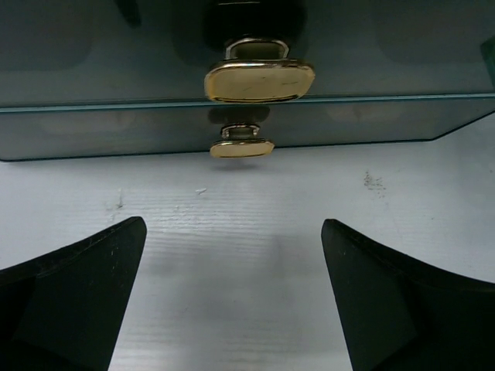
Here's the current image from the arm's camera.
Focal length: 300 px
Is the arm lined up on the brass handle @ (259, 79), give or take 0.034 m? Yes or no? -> no
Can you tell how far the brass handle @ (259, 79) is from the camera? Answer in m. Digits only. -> 0.113
